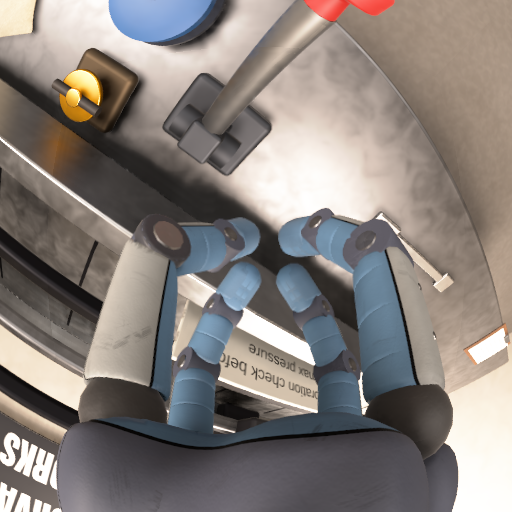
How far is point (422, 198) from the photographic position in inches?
19.60

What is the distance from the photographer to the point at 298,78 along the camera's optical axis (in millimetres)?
379

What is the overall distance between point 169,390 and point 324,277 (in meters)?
0.65

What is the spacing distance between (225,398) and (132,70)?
4.067 feet

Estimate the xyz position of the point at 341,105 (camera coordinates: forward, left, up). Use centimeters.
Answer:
(40.1, -15.1, 26.5)

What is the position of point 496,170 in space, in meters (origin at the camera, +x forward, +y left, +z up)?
(1.156, -1.551, 0.551)

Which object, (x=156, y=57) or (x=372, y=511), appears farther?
(x=156, y=57)

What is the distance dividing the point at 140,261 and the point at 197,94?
0.41 m

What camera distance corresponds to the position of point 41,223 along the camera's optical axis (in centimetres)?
51.6

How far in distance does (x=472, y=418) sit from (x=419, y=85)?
3.74m

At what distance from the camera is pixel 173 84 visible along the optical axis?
0.39 metres

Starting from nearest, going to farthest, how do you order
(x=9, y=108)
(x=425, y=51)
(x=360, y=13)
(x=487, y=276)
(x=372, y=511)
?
(x=372, y=511) < (x=9, y=108) < (x=487, y=276) < (x=360, y=13) < (x=425, y=51)

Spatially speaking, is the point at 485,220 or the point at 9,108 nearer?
the point at 9,108

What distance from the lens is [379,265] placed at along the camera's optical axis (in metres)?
0.06

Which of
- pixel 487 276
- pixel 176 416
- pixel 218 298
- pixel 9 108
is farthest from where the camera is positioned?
pixel 487 276

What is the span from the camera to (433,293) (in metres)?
0.69

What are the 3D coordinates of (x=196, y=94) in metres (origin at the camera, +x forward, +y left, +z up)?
(0.373, 0.097, 0.264)

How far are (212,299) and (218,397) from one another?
1160mm

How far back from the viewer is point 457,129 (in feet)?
3.50

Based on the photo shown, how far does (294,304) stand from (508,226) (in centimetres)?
231.7

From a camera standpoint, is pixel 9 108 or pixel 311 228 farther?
pixel 9 108

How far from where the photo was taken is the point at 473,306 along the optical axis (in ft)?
2.36

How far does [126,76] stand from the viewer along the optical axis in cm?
35.3
